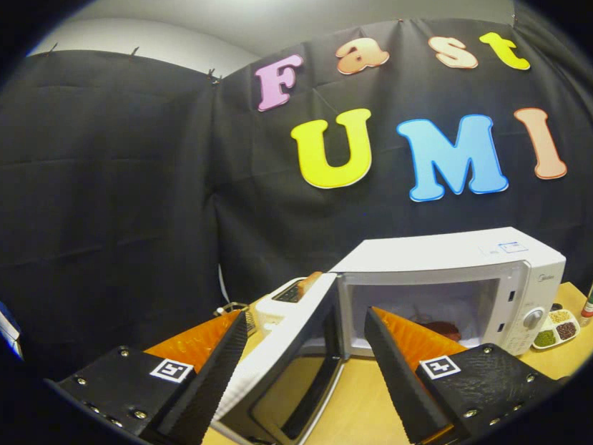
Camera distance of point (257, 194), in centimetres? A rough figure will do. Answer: around 96 cm
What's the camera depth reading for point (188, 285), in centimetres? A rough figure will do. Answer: around 90 cm
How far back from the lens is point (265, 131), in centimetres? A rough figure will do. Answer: around 94 cm
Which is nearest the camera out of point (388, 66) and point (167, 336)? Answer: point (388, 66)
